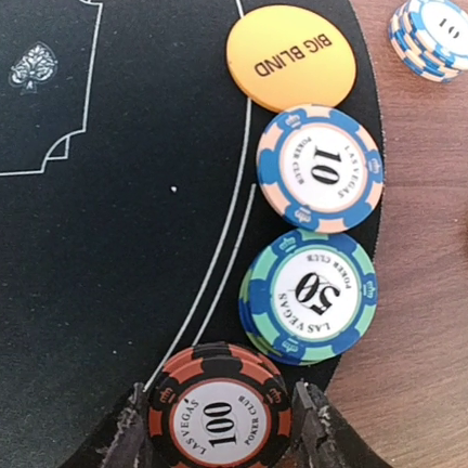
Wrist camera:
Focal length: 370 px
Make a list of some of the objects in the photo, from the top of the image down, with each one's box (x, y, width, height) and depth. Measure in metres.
- yellow big blind button: [226, 5, 130, 108], 0.123 m
- blue peach poker chip: [389, 24, 70, 59], 0.131 m
- blue peach poker chip: [257, 105, 127, 129], 0.106 m
- blue peach poker chip: [239, 229, 139, 136], 0.101 m
- green blue poker chip: [238, 266, 78, 100], 0.102 m

